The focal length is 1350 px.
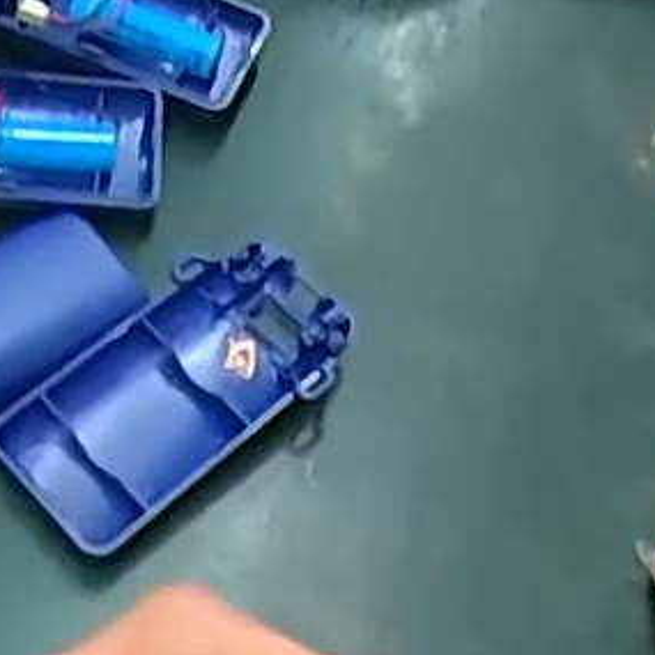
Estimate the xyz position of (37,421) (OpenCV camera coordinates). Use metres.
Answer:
(-0.072, 0.023, 0.336)

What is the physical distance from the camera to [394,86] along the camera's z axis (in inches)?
17.04

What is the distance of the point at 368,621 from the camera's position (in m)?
0.333

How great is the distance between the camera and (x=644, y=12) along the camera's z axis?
0.466 metres

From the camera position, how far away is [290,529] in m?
0.345

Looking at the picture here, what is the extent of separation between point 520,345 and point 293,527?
0.285 ft

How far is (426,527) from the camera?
1.146 feet

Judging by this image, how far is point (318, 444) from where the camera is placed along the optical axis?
1.185 ft

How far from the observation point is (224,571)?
1.105 feet

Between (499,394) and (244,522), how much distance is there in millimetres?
81

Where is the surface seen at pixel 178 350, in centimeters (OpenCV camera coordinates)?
(-4.0, 0.6, 36.1)

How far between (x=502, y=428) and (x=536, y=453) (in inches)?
0.43

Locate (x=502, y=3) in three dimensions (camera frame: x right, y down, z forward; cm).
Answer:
(5.9, -10.9, 45.4)

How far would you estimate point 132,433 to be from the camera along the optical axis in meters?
0.342

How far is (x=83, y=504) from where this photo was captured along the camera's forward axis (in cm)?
33.0

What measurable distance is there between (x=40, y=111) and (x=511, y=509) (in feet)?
0.571

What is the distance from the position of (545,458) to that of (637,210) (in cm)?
8.9
